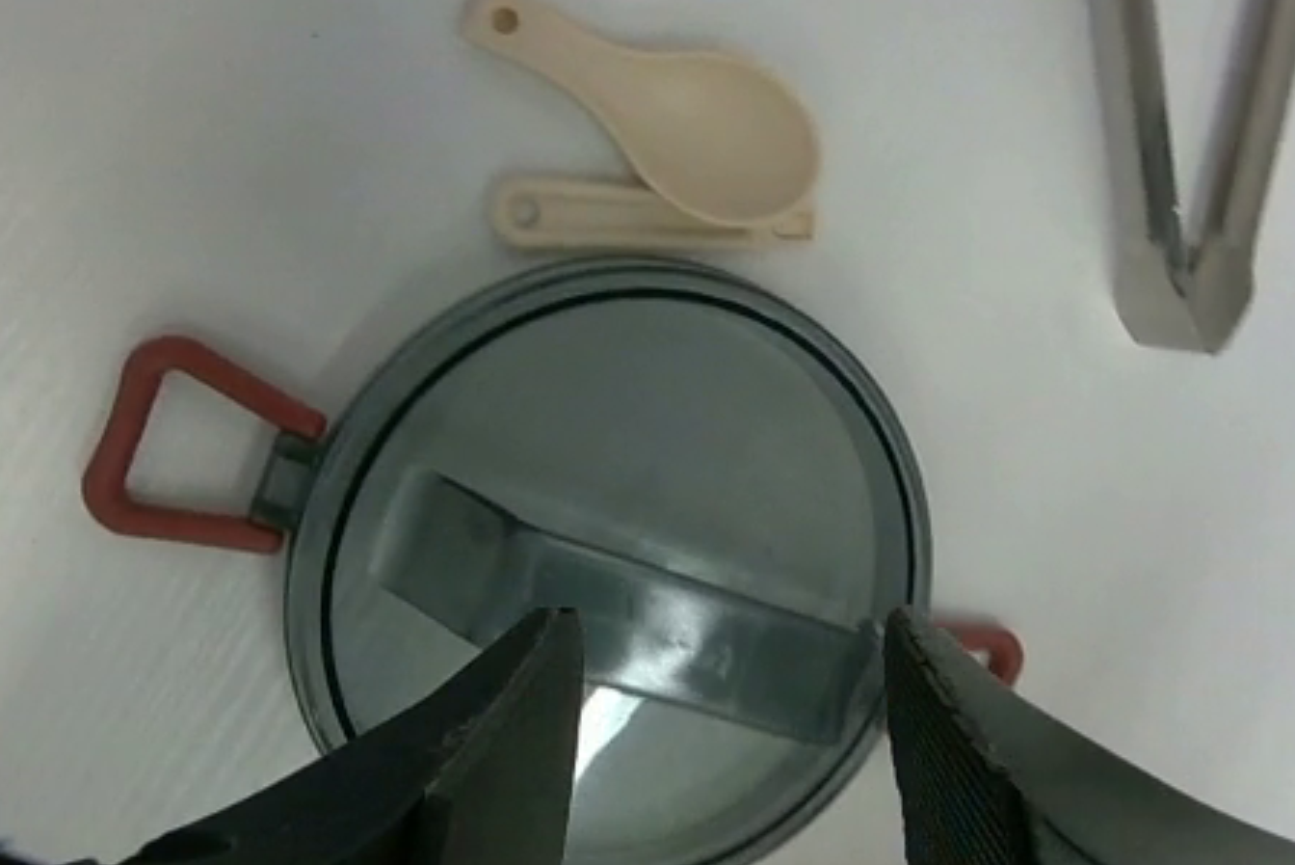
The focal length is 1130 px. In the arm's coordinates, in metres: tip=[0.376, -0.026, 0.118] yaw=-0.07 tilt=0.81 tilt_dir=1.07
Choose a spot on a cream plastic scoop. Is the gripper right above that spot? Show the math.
Cream plastic scoop: at (712, 128)
Where the gripper would land: (599, 554)
Error right in the image ≈ 0.038 m
Error up in the image ≈ 0.081 m
Image right, in the arm's axes = (cos(yaw), sin(yaw)) = (cos(-0.07), sin(-0.07)) = (0.998, -0.070)
Image up, in the arm's axes = (-sin(yaw), cos(yaw)) = (0.070, 0.998)
Move = error right × image right + error up × image up = 0.038 × (0.998, -0.070) + 0.081 × (0.070, 0.998) = (0.044, 0.078) m
New position = tip + move = (0.376, -0.026) + (0.044, 0.078) = (0.420, 0.052) m
Length of the move = √(0.044² + 0.078²) = 0.090 m
Lined up (within 0.02 m)? 0.090 ≥ 0.02, so no
